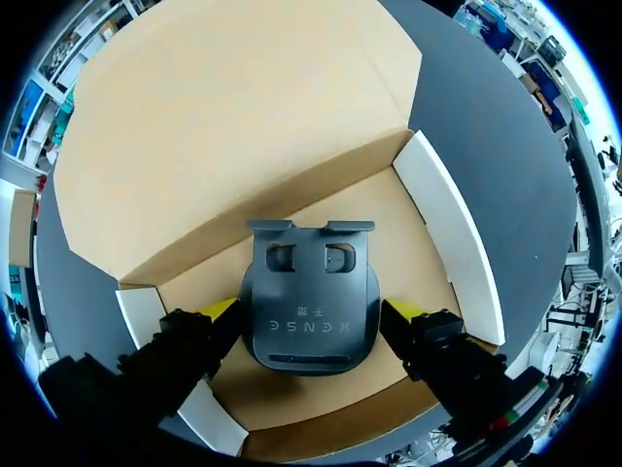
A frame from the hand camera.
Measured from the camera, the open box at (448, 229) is 9 cm away.
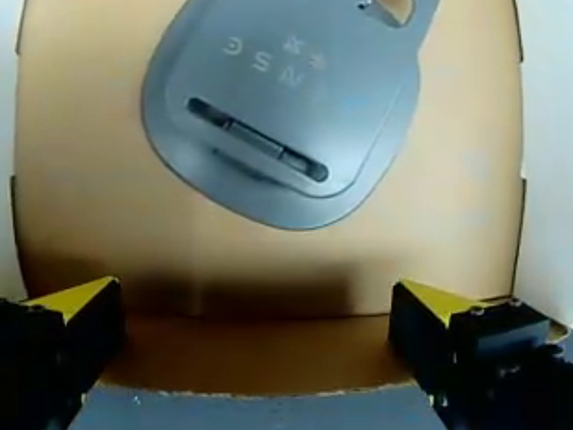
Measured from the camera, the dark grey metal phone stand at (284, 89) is 10 cm away.
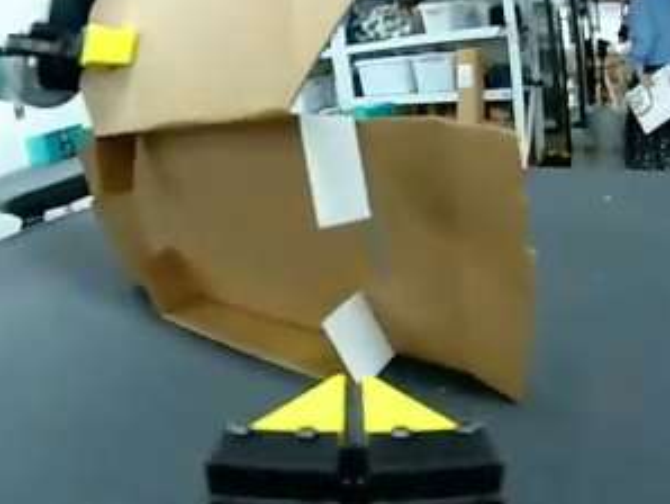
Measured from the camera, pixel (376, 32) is 275 cm away.
